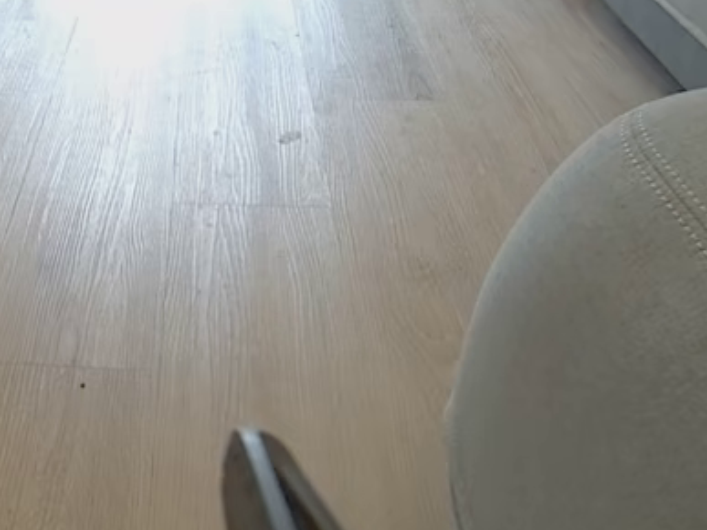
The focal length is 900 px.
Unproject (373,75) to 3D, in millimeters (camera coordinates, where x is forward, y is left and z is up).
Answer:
(1375, -22, 266)

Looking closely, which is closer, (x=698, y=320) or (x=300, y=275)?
(x=698, y=320)

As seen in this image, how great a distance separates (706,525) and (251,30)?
125.7 centimetres

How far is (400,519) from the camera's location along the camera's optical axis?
27.87 inches

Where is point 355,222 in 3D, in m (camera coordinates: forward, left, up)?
(1.047, 0.001, 0.046)

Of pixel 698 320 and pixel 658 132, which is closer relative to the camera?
pixel 698 320

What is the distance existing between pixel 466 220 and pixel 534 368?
0.595 metres

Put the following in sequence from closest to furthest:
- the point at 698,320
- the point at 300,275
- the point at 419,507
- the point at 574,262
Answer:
the point at 698,320 → the point at 574,262 → the point at 419,507 → the point at 300,275

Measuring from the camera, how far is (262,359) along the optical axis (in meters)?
0.832

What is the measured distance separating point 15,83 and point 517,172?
0.680 m

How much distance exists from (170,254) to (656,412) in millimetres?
634

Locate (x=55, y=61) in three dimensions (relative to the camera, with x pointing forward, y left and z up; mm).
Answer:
(1342, 440, 317)

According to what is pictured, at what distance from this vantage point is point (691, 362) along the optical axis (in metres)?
0.389

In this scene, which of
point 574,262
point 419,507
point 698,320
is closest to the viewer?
point 698,320

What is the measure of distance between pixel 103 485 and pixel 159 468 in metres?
0.048

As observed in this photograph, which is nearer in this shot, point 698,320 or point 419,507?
point 698,320

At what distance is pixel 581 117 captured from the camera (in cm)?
131.3

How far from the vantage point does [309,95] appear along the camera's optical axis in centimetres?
130.7

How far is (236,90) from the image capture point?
130.1 cm

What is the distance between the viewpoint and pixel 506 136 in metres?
1.256

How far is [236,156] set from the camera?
1144mm

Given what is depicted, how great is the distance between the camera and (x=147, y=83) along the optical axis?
129.9cm

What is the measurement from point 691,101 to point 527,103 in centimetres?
85.1
